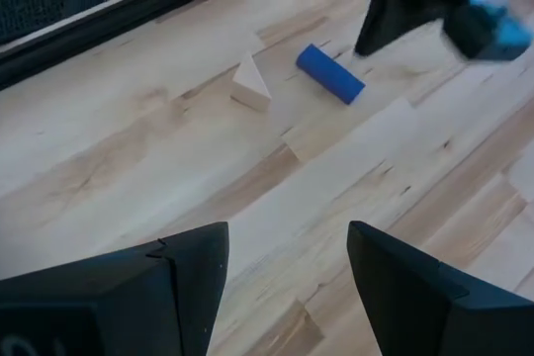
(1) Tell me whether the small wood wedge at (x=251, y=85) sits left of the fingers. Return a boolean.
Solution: True
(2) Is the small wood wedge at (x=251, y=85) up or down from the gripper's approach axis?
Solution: Up
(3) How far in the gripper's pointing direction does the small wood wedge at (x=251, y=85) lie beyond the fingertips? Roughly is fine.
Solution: 22 cm
